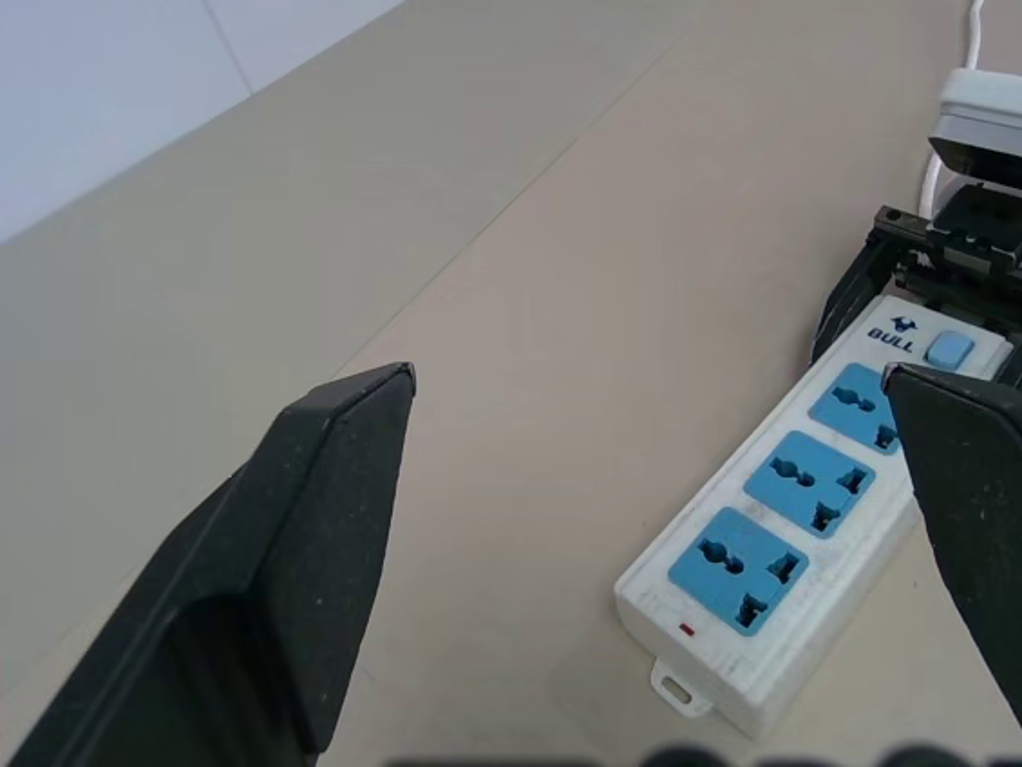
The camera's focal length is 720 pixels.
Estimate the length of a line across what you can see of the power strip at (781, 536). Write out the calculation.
Actual span ≈ 18.2 cm
Endpoints: (662, 696), (947, 317)
Span in the image = √((947 − 662)² + (696 − 317)²) = 474 px
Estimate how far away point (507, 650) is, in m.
0.26
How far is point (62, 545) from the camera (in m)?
0.33
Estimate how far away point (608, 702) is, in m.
0.24
